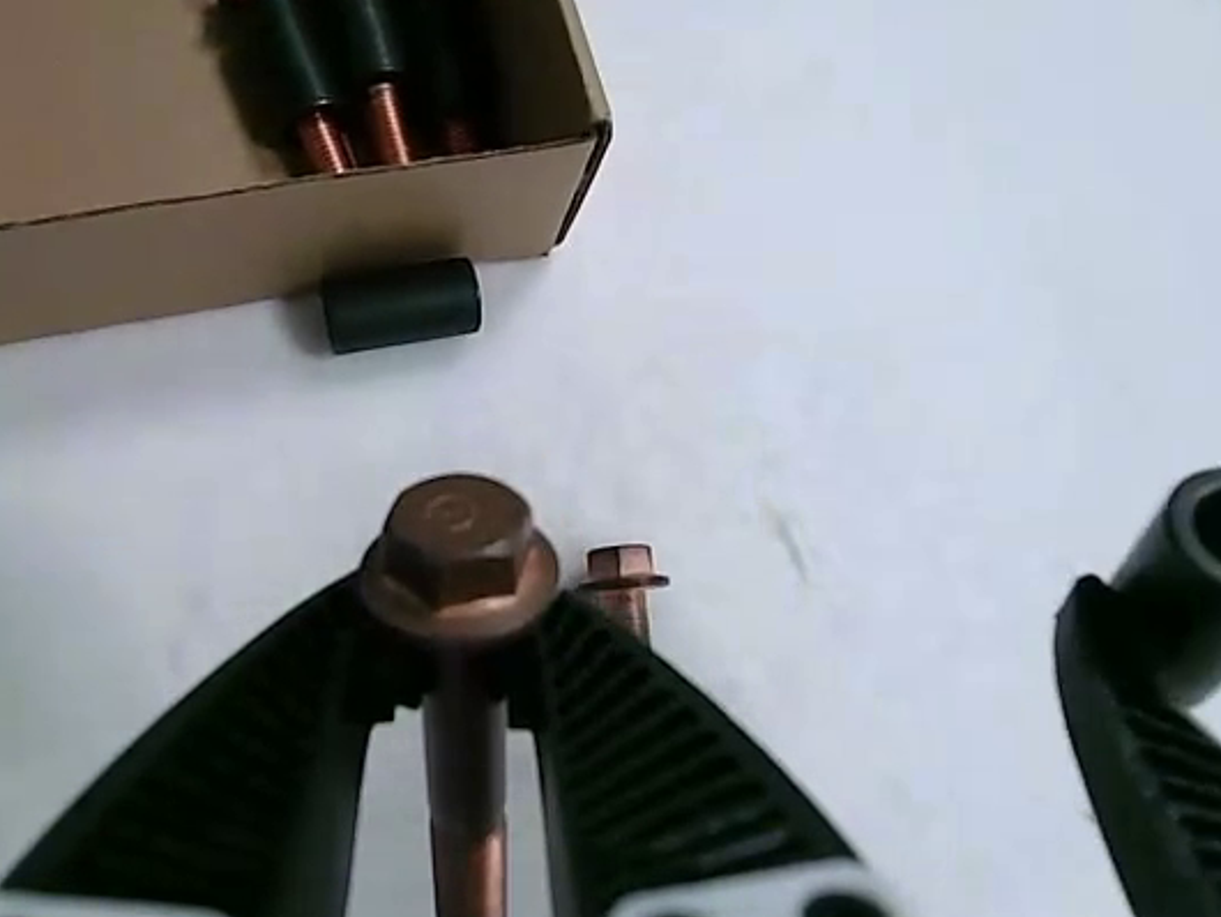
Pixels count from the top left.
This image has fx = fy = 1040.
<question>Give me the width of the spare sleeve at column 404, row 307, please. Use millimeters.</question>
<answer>Roughly 22 millimeters.</answer>
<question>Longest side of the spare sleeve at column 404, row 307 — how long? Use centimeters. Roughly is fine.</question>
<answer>Probably 4 centimeters.</answer>
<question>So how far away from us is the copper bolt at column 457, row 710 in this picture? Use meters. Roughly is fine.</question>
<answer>Its depth is about 0.12 meters.</answer>
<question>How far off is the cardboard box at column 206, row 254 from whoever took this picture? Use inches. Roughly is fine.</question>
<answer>About 11 inches.</answer>
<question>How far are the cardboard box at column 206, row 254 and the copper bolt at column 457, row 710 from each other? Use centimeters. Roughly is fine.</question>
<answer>The distance is about 18 centimeters.</answer>
